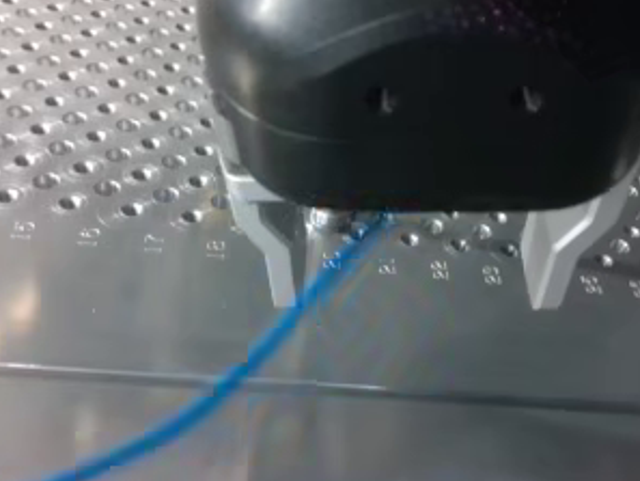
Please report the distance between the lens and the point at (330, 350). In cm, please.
Approx. 20.0 cm
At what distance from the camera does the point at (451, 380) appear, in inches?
Approx. 7.8 in
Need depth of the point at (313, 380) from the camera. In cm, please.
Approx. 19.1 cm
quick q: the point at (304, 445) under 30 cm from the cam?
Yes
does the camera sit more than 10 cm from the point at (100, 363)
Yes
